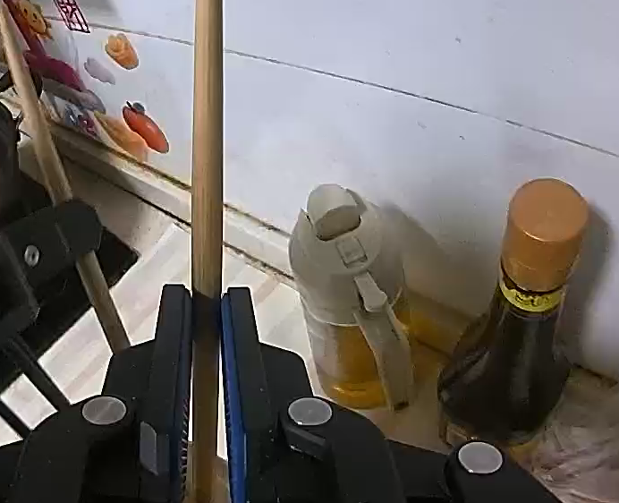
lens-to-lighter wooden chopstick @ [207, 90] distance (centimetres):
11.7
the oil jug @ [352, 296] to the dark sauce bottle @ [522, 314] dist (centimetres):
9.3
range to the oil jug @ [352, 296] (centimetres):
29.0
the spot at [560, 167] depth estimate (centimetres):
23.4
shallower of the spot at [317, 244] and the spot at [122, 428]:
spot at [122, 428]
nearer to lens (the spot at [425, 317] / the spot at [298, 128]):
spot at [298, 128]
